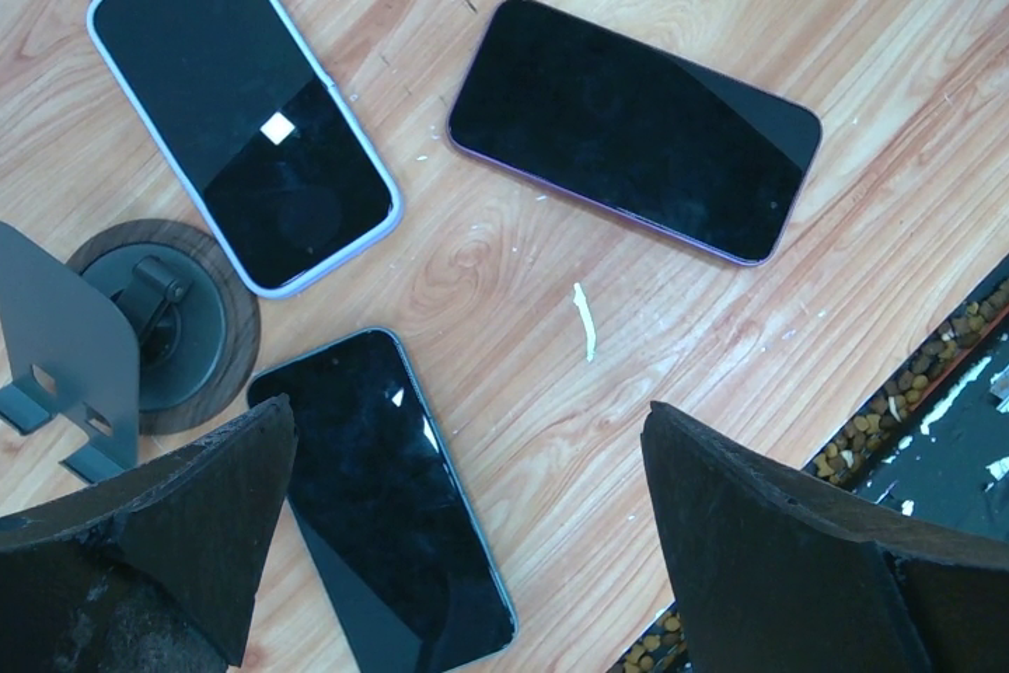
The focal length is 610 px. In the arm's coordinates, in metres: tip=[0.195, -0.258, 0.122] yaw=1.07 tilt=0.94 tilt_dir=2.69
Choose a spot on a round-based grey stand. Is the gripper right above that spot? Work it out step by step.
Round-based grey stand: pixel (121, 330)
Spot straight below the gripper: (482, 396)
Gap right in the picture ≈ -0.114 m
Gap up in the picture ≈ 0.023 m
Picture right, in the arm's axes = (cos(yaw), sin(yaw)) = (cos(1.07), sin(1.07)) = (0.480, 0.877)
Picture up, in the arm's axes = (-sin(yaw), cos(yaw)) = (-0.877, 0.480)
Move = gap right × picture right + gap up × picture up = -0.114 × (0.480, 0.877) + 0.023 × (-0.877, 0.480) = (-0.075, -0.089) m
Target = tip + move = (0.195, -0.258) + (-0.075, -0.089) = (0.120, -0.347) m
Distance to move = √((-0.075)² + (-0.089)²) = 0.116 m
Lined up (within 0.02 m)? 0.116 ≥ 0.02, so no
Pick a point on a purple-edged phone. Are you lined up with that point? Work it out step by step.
Purple-edged phone: pixel (635, 129)
Spot straight below the gripper: (482, 396)
Gap right in the picture ≈ 0.062 m
Gap up in the picture ≈ 0.112 m
Picture right, in the arm's axes = (cos(yaw), sin(yaw)) = (cos(1.07), sin(1.07)) = (0.480, 0.877)
Picture up, in the arm's axes = (-sin(yaw), cos(yaw)) = (-0.877, 0.480)
Move = gap right × picture right + gap up × picture up = 0.062 × (0.480, 0.877) + 0.112 × (-0.877, 0.480) = (-0.068, 0.108) m
Target = tip + move = (0.195, -0.258) + (-0.068, 0.108) = (0.127, -0.150) m
Distance to move = √((-0.068)² + 0.108²) = 0.128 m
Lined up (within 0.02 m)? 0.128 ≥ 0.02, so no
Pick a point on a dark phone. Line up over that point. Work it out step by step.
Dark phone: pixel (380, 554)
Spot straight below the gripper: (482, 396)
Gap right in the picture ≈ -0.042 m
Gap up in the picture ≈ -0.066 m
Picture right, in the arm's axes = (cos(yaw), sin(yaw)) = (cos(1.07), sin(1.07)) = (0.480, 0.877)
Picture up, in the arm's axes = (-sin(yaw), cos(yaw)) = (-0.877, 0.480)
Move = gap right × picture right + gap up × picture up = -0.042 × (0.480, 0.877) + (-0.066) × (-0.877, 0.480) = (0.038, -0.069) m
Target = tip + move = (0.195, -0.258) + (0.038, -0.069) = (0.233, -0.327) m
Distance to move = √(0.038² + (-0.069)²) = 0.079 m
Lined up to begin with (within 0.02 m)? 0.079 ≥ 0.02, so no
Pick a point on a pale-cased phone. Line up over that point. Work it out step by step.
Pale-cased phone: pixel (244, 133)
Spot straight below the gripper: (482, 396)
Gap right in the picture ≈ -0.101 m
Gap up in the picture ≈ 0.110 m
Picture right, in the arm's axes = (cos(yaw), sin(yaw)) = (cos(1.07), sin(1.07)) = (0.480, 0.877)
Picture up, in the arm's axes = (-sin(yaw), cos(yaw)) = (-0.877, 0.480)
Move = gap right × picture right + gap up × picture up = -0.101 × (0.480, 0.877) + 0.110 × (-0.877, 0.480) = (-0.145, -0.036) m
Target = tip + move = (0.195, -0.258) + (-0.145, -0.036) = (0.050, -0.294) m
Distance to move = √((-0.145)² + (-0.036)²) = 0.149 m
Lined up to begin with (within 0.02 m)? 0.149 ≥ 0.02, so no
